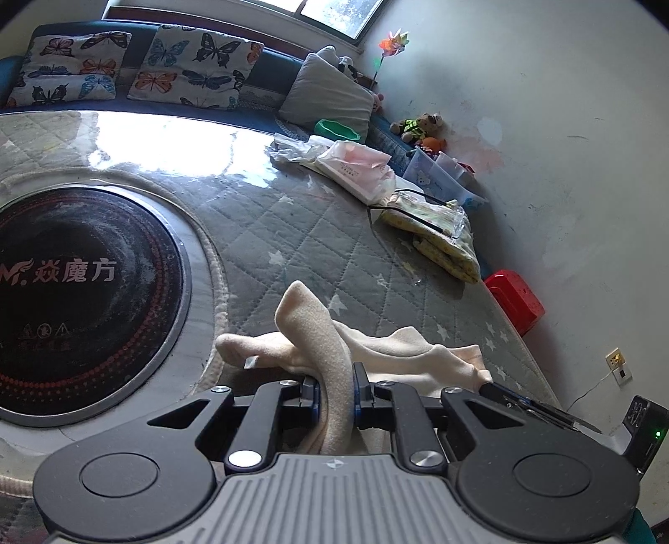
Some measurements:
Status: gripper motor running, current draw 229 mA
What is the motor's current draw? 229 mA
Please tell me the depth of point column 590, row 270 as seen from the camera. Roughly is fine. Point column 590, row 270 is at a depth of 112 cm.
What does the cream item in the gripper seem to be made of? It seems to be made of soft fabric.
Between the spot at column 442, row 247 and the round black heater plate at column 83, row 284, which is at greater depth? Of the spot at column 442, row 247 and the round black heater plate at column 83, row 284, the camera is farther from the spot at column 442, row 247.
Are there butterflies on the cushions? Yes, the patterned cushions have butterflies on them.
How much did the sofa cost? I can't tell the sofa's price from a photo.
